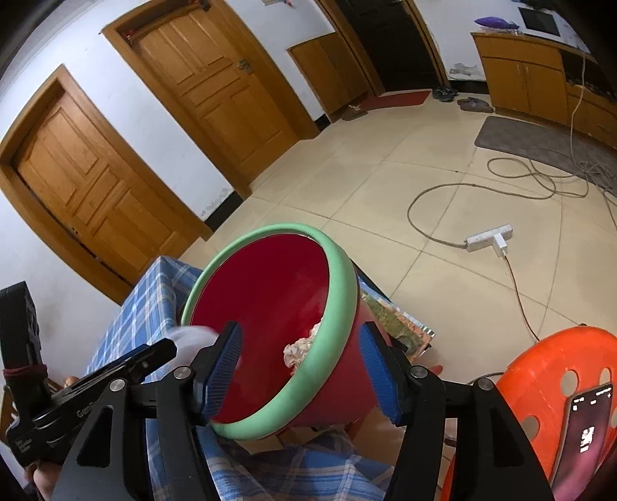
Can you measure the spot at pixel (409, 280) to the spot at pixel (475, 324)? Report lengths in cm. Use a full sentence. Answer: The distance separating the spot at pixel (409, 280) and the spot at pixel (475, 324) is roughly 26.9cm.
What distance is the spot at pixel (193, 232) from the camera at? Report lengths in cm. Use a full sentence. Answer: The spot at pixel (193, 232) appears at a camera distance of 188.8cm.
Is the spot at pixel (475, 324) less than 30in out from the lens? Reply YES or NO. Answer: YES
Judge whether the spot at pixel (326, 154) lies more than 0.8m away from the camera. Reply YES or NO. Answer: YES
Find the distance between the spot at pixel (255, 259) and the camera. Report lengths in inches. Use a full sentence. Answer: The spot at pixel (255, 259) is at a depth of 12.9in.
